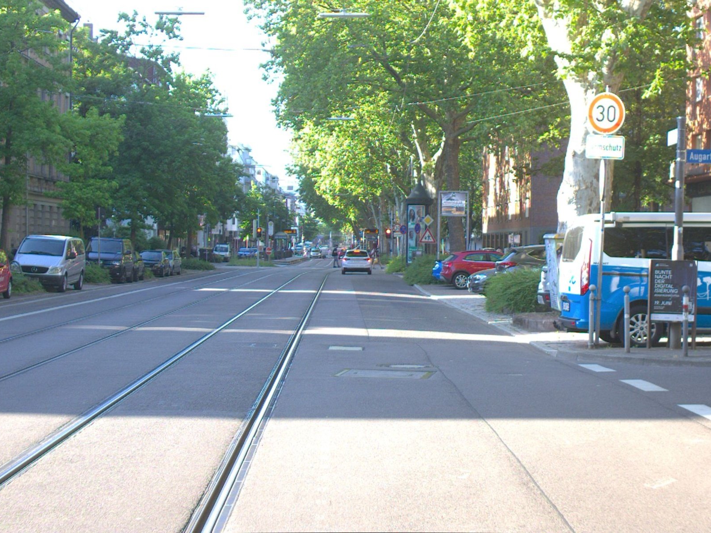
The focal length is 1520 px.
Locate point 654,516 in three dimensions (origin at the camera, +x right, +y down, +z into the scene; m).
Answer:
(1.68, 1.40, 8.58)

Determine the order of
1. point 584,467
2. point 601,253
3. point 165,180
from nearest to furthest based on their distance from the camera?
point 584,467
point 601,253
point 165,180

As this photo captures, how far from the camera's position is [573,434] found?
12.2 meters

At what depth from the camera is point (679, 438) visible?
1196 centimetres

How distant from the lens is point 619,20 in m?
34.2

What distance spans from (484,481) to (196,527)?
2132 millimetres

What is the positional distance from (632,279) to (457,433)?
36.8ft

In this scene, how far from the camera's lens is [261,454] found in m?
11.2

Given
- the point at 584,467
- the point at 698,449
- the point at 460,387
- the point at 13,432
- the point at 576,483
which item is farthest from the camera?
the point at 460,387

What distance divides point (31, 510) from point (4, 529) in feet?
1.82

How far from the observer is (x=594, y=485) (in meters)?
9.57

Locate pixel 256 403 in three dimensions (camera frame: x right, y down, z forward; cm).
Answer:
(-96, 132, 1469)

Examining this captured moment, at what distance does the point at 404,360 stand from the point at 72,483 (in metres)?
11.2

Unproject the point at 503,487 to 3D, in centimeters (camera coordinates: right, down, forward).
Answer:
(91, 136, 942)

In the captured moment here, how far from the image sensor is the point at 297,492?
9.36 meters

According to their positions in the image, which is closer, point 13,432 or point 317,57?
point 13,432

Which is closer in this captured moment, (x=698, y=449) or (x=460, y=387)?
(x=698, y=449)

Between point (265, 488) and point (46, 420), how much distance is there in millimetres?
4031

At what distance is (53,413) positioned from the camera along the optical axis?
13589mm

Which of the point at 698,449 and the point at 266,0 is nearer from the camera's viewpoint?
the point at 698,449

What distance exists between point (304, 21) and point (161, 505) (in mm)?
61574

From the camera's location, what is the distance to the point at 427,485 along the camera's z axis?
9.54 meters

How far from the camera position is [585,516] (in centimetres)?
855
